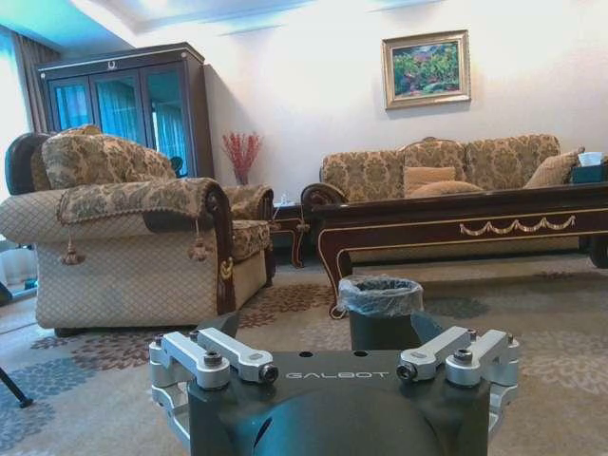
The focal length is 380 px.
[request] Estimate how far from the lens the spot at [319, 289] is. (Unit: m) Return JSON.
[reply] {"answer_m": 2.32}
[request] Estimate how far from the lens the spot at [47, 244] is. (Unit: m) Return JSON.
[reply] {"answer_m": 1.71}
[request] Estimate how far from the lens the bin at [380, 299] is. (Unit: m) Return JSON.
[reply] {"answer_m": 1.07}
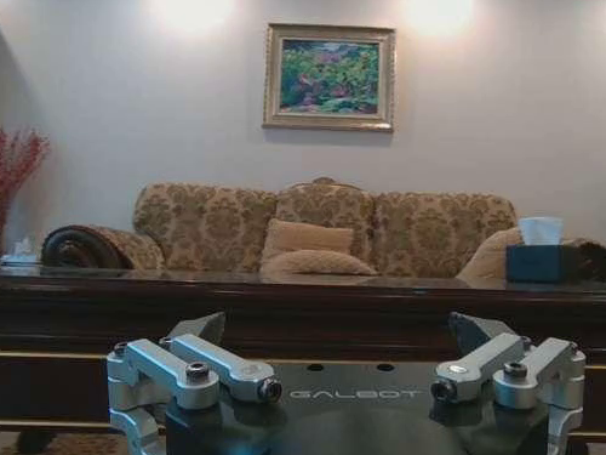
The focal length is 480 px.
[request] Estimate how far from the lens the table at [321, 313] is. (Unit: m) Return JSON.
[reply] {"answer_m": 0.65}
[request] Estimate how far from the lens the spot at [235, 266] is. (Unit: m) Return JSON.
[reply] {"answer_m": 2.44}
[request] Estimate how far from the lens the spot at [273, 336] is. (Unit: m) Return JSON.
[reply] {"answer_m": 0.66}
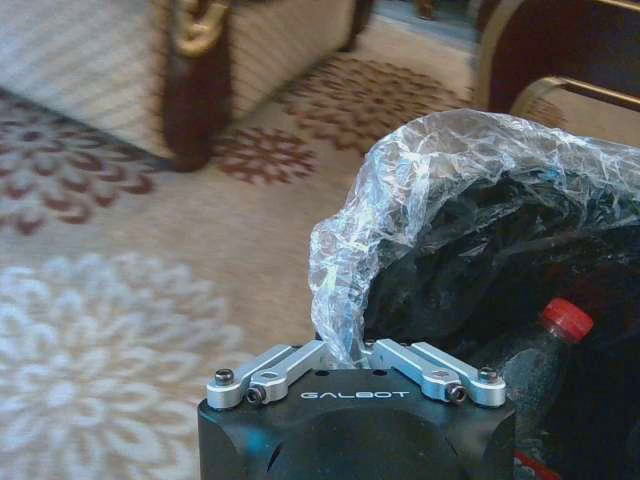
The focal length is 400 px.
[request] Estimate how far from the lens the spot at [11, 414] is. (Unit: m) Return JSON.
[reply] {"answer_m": 0.45}
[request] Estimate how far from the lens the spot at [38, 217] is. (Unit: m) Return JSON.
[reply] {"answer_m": 0.65}
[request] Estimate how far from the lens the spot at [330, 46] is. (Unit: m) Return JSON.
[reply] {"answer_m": 1.17}
